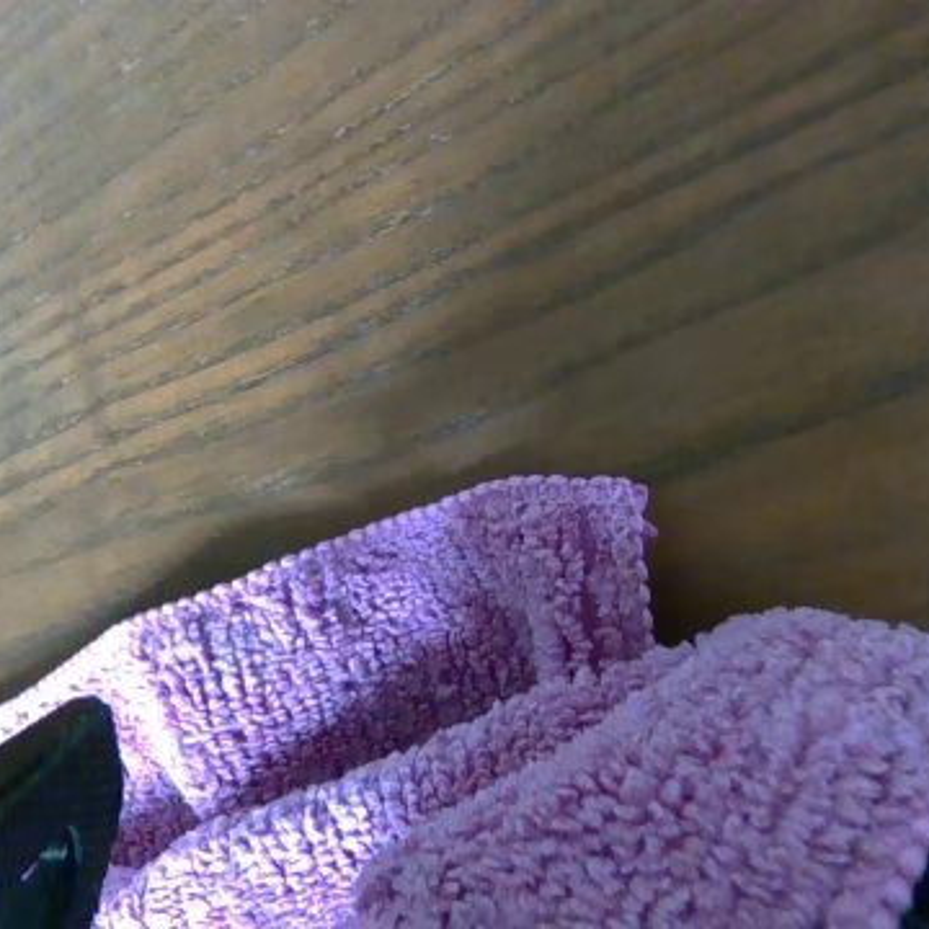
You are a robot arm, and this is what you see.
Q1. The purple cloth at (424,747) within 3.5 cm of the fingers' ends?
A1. yes

